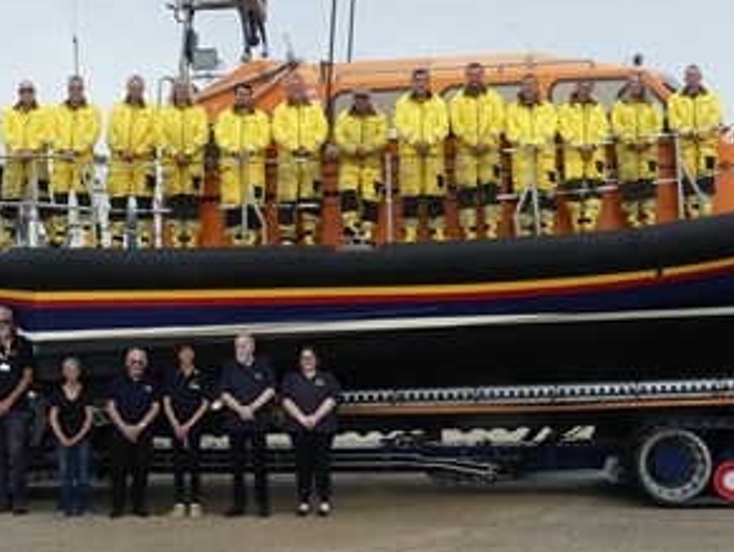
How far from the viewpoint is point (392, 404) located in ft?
32.3

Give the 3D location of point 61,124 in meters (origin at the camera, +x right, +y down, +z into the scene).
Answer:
(-2.37, -1.17, 9.74)

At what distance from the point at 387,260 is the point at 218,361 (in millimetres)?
1552

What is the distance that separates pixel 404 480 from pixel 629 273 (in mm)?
3836

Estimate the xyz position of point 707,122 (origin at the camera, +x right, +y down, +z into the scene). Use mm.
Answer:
(2461, -1117, 9326)

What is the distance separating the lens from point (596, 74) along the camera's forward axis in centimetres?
1009

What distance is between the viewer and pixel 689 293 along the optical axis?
929 centimetres

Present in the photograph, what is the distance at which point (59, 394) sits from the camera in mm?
9982

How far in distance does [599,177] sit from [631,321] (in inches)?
43.1

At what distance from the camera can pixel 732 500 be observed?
9566 mm

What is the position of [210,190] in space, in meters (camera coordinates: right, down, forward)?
(-1.24, -0.68, 9.98)

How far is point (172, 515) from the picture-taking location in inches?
375

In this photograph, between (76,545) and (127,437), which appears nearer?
(76,545)

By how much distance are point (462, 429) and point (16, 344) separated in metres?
3.61

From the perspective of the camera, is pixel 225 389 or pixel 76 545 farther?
pixel 225 389

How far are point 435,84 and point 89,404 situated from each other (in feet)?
12.3

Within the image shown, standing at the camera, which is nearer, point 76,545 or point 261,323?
point 76,545

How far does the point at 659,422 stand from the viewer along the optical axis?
9725 mm

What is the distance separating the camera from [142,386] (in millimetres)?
9522

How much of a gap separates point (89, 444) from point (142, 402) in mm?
739

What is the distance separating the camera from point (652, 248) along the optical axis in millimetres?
9177
